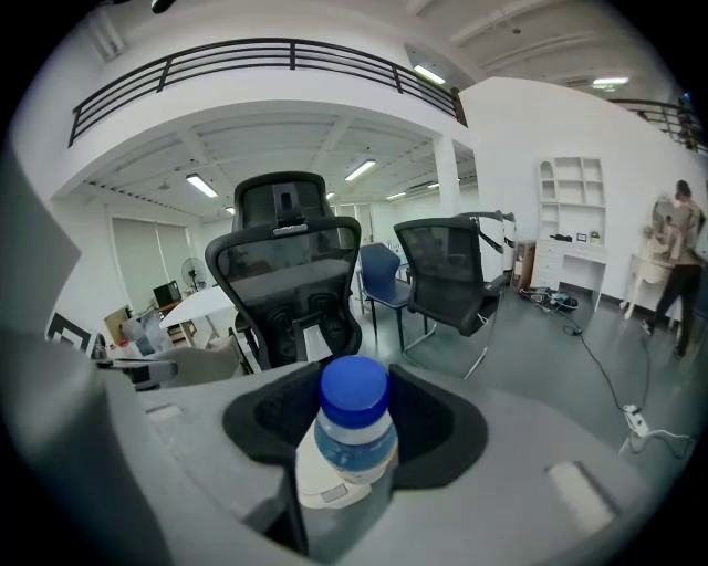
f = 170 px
What's the z-distance of the spot at column 337, row 178 from the camera?
a: 1.862 metres b: 0.388 metres c: 0.850 metres d: 4.081 metres
-> d
Length of the straight line joining the spot at column 417, row 377 and the spot at column 453, row 268?
a: 0.409 metres b: 0.833 metres
-> b
How much farther than the spot at column 351, row 334 is the spot at column 404, row 178 from the camera?
a: 1.644 metres b: 0.341 metres c: 3.610 metres d: 0.748 metres
-> c
What's the camera's distance to the spot at column 453, row 268?
a: 0.476 metres b: 0.766 metres
-> b
Tell me which of the spot at column 417, row 377 and the spot at column 328, row 296 is more distant from the lens.
a: the spot at column 417, row 377 b: the spot at column 328, row 296
-> b
Say how far the spot at column 337, row 178 is from the spot at column 328, row 296.
a: 4.467 metres b: 7.277 metres
-> a
How far is the spot at column 397, row 153 from where the picture was taken?
a: 3.058 metres b: 4.776 metres c: 1.959 metres
-> a
What is the distance between the spot at column 351, row 334 and the spot at column 404, row 178, measured point to point?
a: 18.426 metres b: 2.720 metres c: 9.738 metres d: 5.146 metres
-> d
